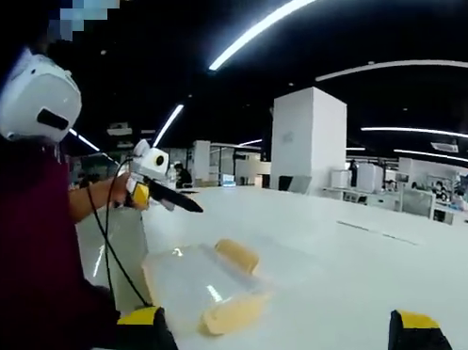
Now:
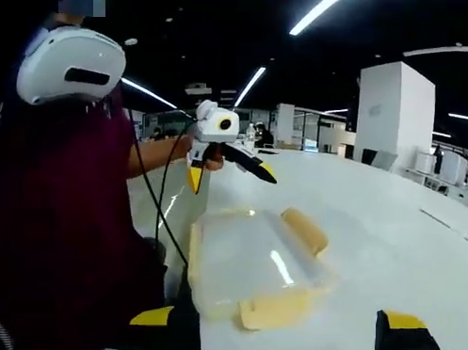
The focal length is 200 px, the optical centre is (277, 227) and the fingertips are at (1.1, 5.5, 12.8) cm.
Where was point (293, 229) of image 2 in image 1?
[227, 255]
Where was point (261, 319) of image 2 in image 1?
[222, 325]
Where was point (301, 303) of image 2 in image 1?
[252, 309]
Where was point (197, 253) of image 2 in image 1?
[153, 285]
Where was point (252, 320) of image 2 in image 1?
[216, 327]
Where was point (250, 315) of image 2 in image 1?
[213, 323]
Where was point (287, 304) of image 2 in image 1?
[241, 311]
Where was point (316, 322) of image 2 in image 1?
[267, 323]
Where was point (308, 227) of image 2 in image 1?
[241, 251]
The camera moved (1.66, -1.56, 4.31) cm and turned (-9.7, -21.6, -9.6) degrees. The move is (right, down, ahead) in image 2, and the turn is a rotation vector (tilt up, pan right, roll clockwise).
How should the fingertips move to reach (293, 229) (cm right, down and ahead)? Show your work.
In image 1: (227, 255)
Lens distortion: too large to triangulate
Estimated depth ≈ 27.6 cm
Right of the camera = (x - centre x) * depth / focal length = (293 - 277) * 27.6 / 200 = 2.2 cm
Down from the camera = (y - centre y) * depth / focal length = (229 - 227) * 27.6 / 200 = 0.3 cm
From the fingertips = (right, down, depth) - fingertips = (2.2, 0.3, 27.6) - (1.1, 5.5, 12.8) = (1.1, -5.2, 14.8) cm
If I closed now, would that point be between the fingertips? no
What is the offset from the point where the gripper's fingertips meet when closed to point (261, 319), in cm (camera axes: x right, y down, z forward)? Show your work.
In image 1: (222, 325)
Lens distortion: too large to triangulate
Estimated depth ≈ 14.8 cm
Right of the camera ≈ -1.3 cm
Down from the camera ≈ 7.4 cm
From the fingertips = (right, down, depth) - fingertips = (-1.3, 7.4, 14.8) - (1.1, 5.5, 12.8) = (-2.4, 1.9, 2.0) cm
If I closed now, would that point be between the fingertips? no
